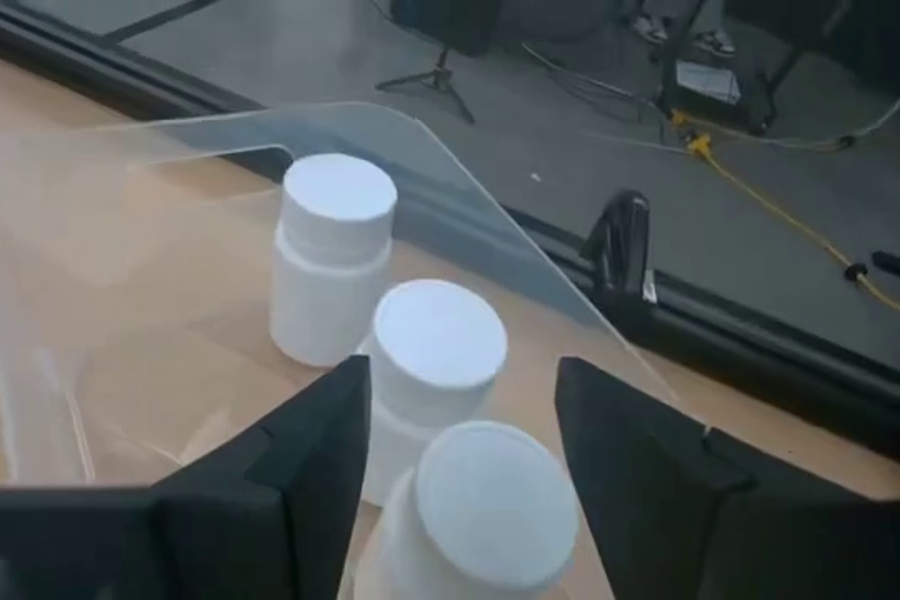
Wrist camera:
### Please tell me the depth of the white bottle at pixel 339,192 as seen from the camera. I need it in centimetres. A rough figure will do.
16 cm

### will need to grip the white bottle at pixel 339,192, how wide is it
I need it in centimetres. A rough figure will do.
4 cm

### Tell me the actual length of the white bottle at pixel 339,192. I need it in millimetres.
77 mm

